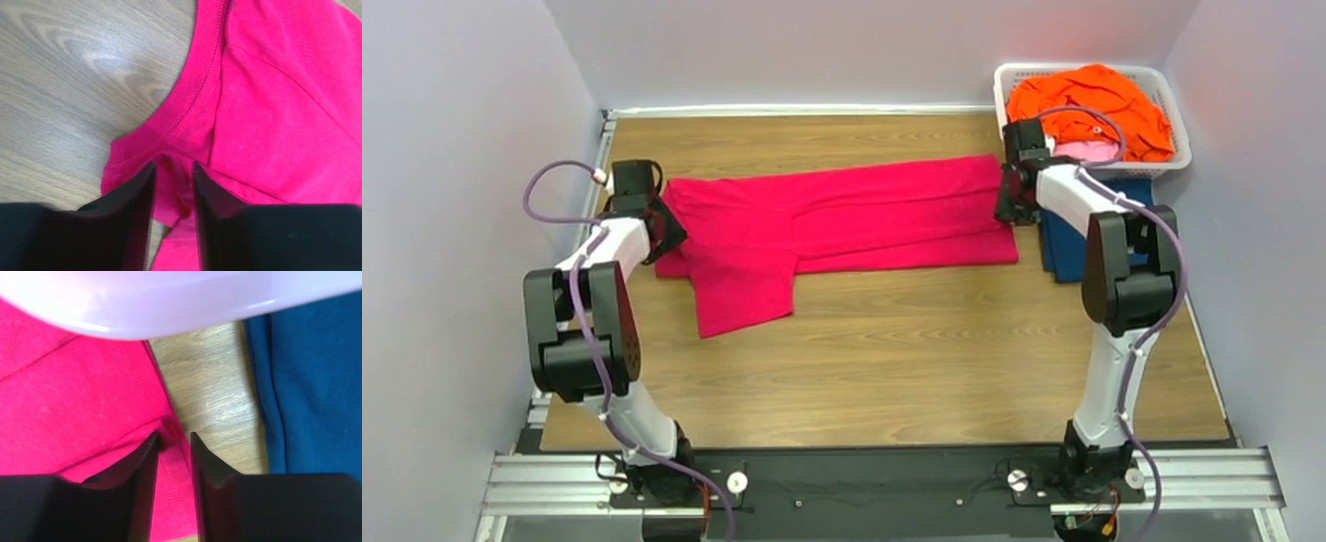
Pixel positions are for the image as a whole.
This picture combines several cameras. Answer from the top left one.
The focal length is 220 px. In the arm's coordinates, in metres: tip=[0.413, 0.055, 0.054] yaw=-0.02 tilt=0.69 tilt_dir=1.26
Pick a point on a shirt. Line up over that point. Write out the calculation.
Shirt: at (282, 113)
Going straight down, the gripper lands at: (168, 157)
Error right in the picture ~ 0.097 m
Error up in the picture ~ 0.031 m
Picture right, in the arm's axes = (cos(yaw), sin(yaw)) = (cos(-0.02), sin(-0.02)) = (1.000, -0.020)
Picture up, in the arm's axes = (-sin(yaw), cos(yaw)) = (0.020, 1.000)
Move = error right * picture right + error up * picture up = 0.097 * (1.000, -0.020) + 0.031 * (0.020, 1.000) = (0.098, 0.029) m
Target = tip + move = (0.413, 0.055) + (0.098, 0.029) = (0.511, 0.084) m
Distance to move = sqrt(0.098**2 + 0.029**2) = 0.102 m
Lined up already (within 0.02 m)? 0.102 >= 0.02, so no
